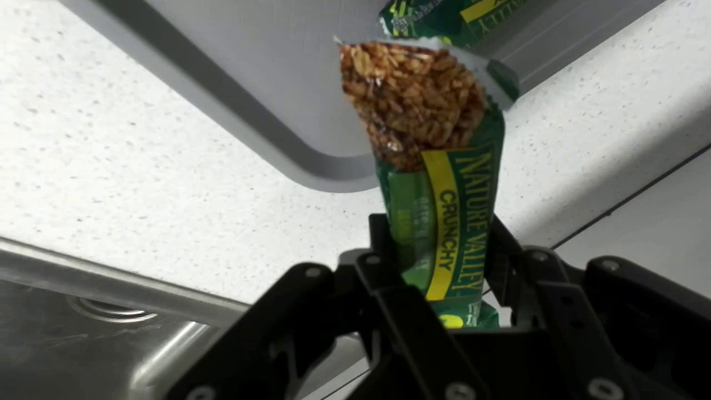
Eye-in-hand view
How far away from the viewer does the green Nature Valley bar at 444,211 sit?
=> Its depth is about 5.4 inches.
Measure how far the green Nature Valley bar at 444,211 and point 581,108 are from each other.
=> roughly 8.5 inches
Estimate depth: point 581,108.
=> Its depth is about 11.6 inches.
